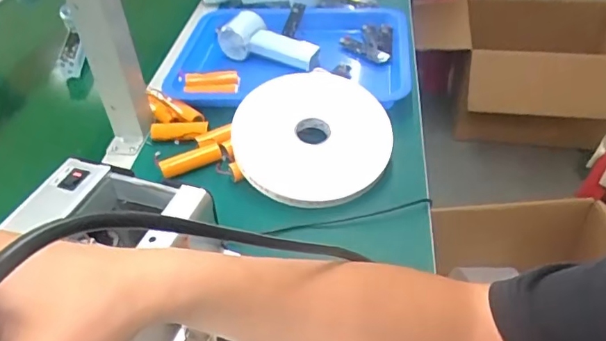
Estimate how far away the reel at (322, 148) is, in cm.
58.3
